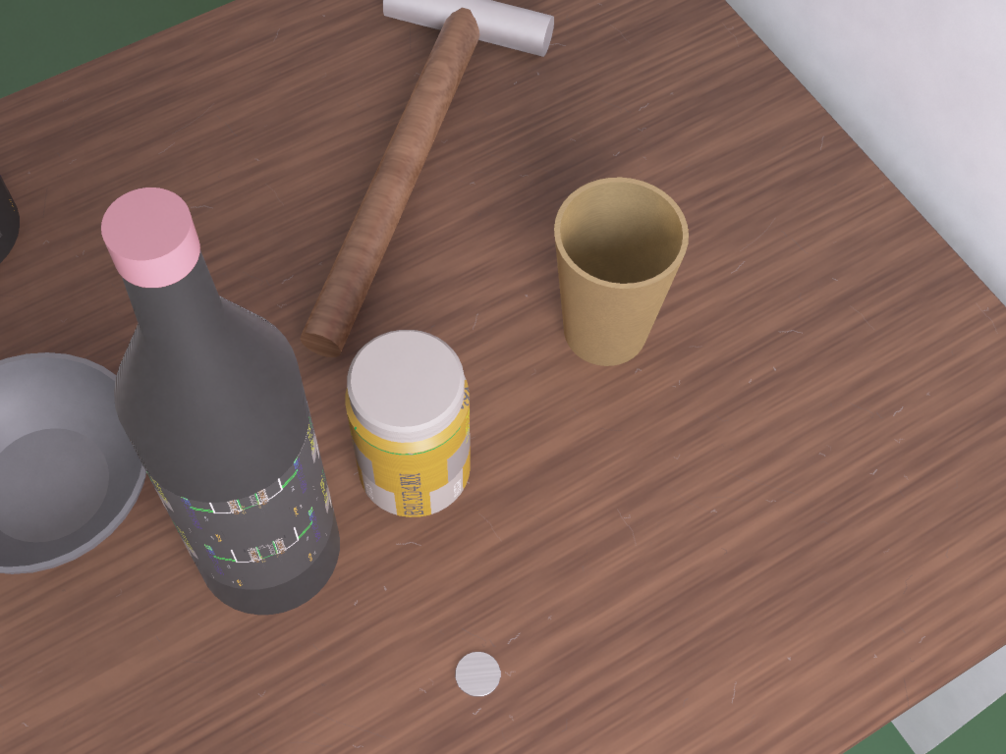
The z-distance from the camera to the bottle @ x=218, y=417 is fifty-two centimetres.
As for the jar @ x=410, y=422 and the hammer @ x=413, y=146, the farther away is the hammer.
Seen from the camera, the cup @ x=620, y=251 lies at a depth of seventy-six centimetres.
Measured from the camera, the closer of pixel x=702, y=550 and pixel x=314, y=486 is pixel x=314, y=486.
